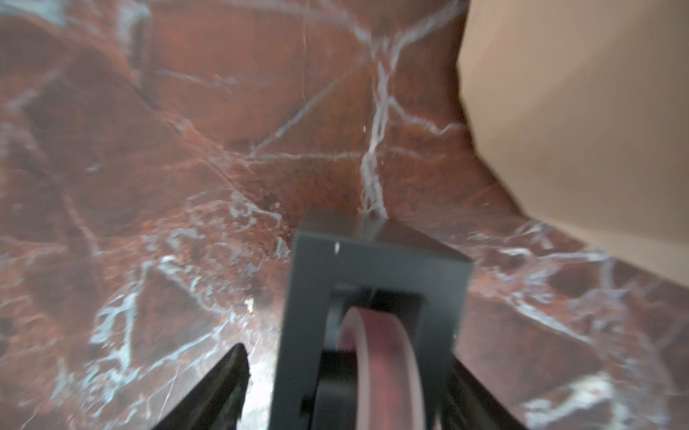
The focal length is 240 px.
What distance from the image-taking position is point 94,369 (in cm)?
11.3

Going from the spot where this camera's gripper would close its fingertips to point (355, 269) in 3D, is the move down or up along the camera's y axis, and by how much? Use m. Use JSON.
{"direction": "up", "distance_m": 0.039}

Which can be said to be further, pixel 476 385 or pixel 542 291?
pixel 542 291

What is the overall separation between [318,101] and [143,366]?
0.460 ft

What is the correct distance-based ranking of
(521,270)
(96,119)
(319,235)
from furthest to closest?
(521,270), (96,119), (319,235)

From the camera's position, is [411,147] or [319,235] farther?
[411,147]

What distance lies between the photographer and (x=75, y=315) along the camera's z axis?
109mm

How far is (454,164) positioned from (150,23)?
139 millimetres

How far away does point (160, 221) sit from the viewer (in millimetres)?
106

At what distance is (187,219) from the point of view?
10.7 cm

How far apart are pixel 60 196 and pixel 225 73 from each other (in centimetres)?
8.5

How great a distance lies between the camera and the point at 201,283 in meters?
0.111

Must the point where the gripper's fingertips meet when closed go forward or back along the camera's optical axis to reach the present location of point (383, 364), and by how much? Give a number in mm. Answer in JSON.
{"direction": "back", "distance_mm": 39}

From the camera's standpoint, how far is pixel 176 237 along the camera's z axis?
0.108 metres

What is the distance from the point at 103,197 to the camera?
0.104m

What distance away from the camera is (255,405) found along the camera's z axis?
120 mm

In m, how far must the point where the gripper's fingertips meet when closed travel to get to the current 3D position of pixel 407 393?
0.047

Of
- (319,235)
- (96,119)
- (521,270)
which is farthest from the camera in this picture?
(521,270)

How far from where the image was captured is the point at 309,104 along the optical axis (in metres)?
0.104

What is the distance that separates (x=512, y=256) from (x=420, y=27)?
10.8 centimetres

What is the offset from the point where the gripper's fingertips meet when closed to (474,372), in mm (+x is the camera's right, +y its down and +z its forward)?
(72, 26, 31)

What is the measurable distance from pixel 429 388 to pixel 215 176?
105 mm

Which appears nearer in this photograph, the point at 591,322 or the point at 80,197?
the point at 80,197

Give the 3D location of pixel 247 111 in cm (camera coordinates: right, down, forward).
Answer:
(-3.8, -4.1, 10.3)

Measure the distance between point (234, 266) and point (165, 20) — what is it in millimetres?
98

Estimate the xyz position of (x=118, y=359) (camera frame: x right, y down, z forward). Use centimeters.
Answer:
(-10.2, 6.3, 11.3)

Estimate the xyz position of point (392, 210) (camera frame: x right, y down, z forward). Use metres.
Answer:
(0.026, -0.003, 0.112)
